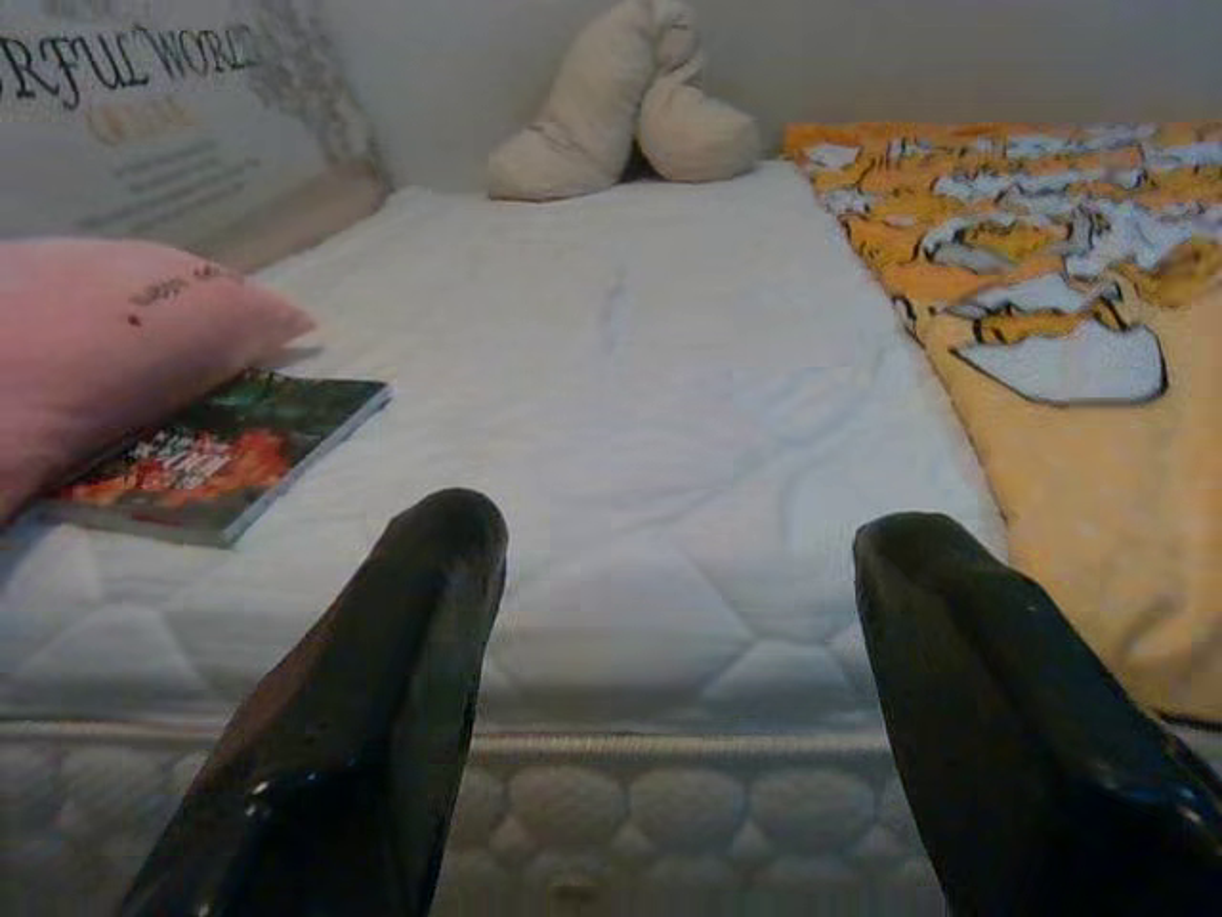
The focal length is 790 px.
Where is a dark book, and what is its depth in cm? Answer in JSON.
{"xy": [218, 455], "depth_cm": 54.3}
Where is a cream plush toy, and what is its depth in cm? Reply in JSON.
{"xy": [629, 106], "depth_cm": 127.9}
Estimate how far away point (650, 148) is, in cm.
129.6
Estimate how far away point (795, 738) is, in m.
0.403
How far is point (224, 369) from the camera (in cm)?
65.4
